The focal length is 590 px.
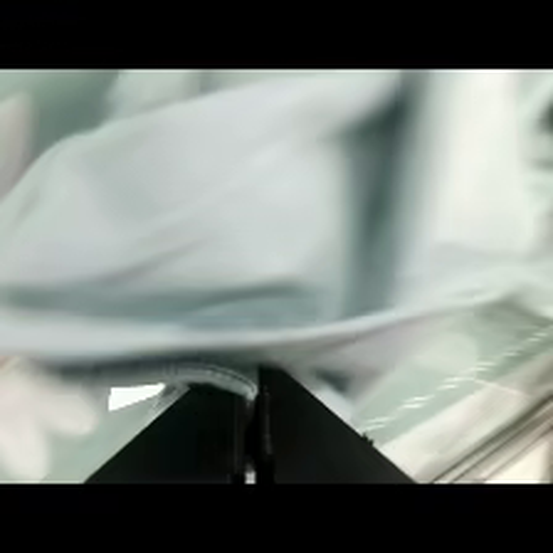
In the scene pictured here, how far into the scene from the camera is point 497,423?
448 millimetres

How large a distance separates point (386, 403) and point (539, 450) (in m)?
0.276

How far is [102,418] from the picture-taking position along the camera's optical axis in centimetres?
21.4

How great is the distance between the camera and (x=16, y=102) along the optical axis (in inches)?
6.38

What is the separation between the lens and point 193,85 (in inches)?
7.66

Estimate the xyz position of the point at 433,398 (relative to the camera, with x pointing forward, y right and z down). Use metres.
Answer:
(0.369, 0.109, 0.070)

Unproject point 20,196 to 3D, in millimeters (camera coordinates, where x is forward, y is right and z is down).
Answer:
(170, -68, -26)

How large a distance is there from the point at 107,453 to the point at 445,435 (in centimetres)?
25.5

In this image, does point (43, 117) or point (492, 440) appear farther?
point (492, 440)

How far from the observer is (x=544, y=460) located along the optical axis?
54.8 centimetres

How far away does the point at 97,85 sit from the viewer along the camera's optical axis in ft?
0.573

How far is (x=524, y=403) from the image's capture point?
18.52 inches

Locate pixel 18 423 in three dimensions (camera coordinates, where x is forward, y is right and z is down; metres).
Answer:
(0.194, -0.078, 0.045)

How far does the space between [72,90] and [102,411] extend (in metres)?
0.110

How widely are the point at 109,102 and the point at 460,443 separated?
0.343 m

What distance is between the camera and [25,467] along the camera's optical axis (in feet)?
0.660

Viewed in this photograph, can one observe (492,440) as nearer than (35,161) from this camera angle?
No

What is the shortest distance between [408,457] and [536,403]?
0.179 meters

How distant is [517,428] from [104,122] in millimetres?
426

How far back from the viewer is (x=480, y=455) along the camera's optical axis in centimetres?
44.6
